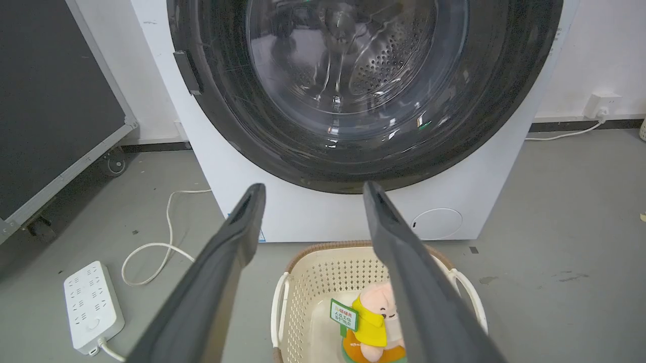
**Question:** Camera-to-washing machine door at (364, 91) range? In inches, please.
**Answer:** 16.6in

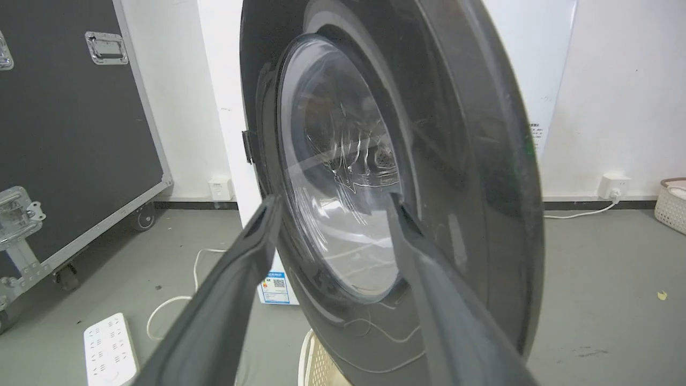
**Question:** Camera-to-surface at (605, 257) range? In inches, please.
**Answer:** 31.9in

